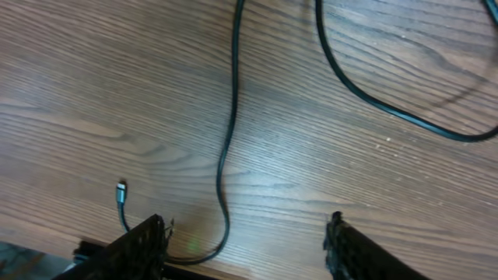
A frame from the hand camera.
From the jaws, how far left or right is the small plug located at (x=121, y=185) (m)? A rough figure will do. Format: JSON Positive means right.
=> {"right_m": -0.15}
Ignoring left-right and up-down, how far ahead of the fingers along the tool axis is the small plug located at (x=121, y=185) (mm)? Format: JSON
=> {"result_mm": 168}
